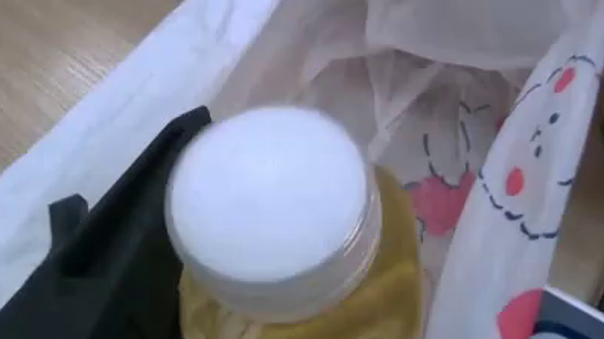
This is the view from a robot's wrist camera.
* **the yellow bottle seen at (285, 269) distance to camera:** 8.9 cm
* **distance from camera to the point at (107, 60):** 36.7 cm
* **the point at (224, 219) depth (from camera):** 9.2 cm
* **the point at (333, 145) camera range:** 9.8 cm
